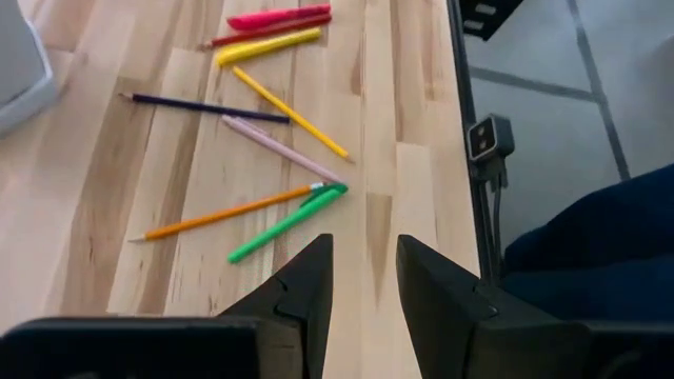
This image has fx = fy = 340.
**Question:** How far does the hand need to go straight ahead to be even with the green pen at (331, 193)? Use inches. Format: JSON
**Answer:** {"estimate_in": 9}

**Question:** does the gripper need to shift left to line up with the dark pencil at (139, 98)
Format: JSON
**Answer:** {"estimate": true}

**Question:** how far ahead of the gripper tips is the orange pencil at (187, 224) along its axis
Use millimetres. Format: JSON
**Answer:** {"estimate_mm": 192}

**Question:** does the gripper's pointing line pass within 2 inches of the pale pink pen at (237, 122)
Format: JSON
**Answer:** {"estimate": false}

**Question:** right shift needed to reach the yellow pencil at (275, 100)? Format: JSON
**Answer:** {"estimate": false}

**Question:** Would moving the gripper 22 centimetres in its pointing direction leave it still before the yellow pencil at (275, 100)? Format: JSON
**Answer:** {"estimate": true}

